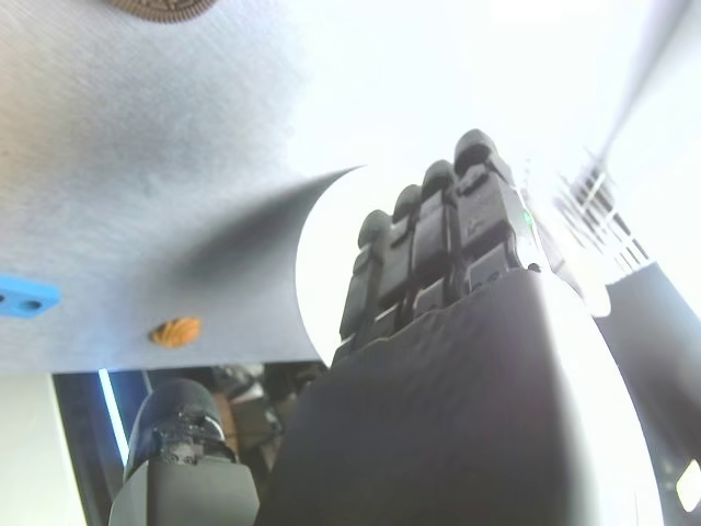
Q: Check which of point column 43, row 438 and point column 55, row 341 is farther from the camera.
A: point column 43, row 438
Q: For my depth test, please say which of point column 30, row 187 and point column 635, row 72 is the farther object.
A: point column 635, row 72
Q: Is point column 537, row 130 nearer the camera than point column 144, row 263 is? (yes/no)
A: no
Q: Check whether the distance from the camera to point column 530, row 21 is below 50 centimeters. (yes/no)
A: yes
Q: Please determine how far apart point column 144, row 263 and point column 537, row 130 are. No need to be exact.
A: 38 centimeters
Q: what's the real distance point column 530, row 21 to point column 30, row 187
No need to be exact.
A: 30 centimeters
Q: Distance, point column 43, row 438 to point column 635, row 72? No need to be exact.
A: 83 centimeters
